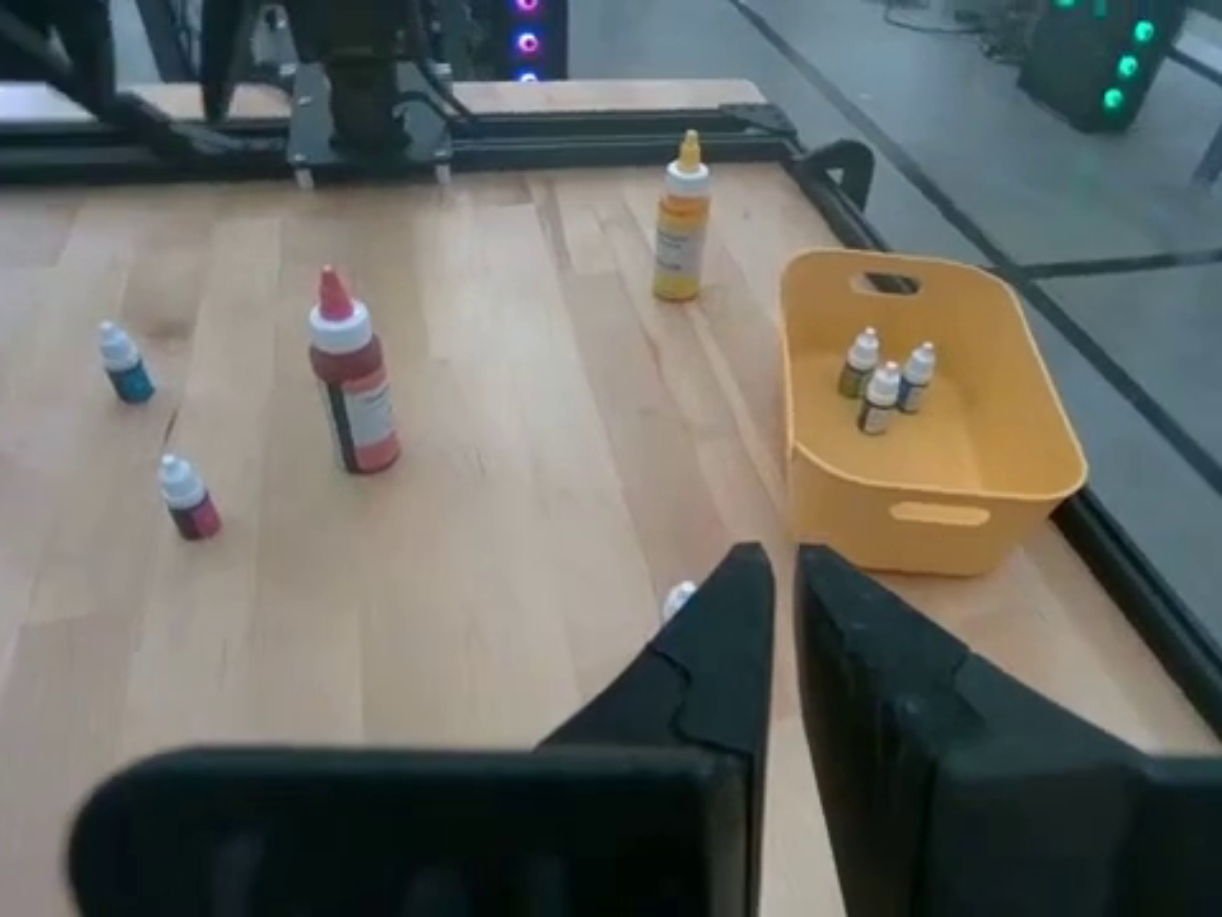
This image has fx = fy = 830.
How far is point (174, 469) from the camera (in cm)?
39.0
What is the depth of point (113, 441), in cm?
45.2
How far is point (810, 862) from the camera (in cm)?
33.1
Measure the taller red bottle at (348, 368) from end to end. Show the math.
Physical span ≈ 11.2 cm
Endpoints: (330, 268), (368, 473)
Apparent span = sqrt((368 - 330)^2 + (473 - 268)^2) = 208 px
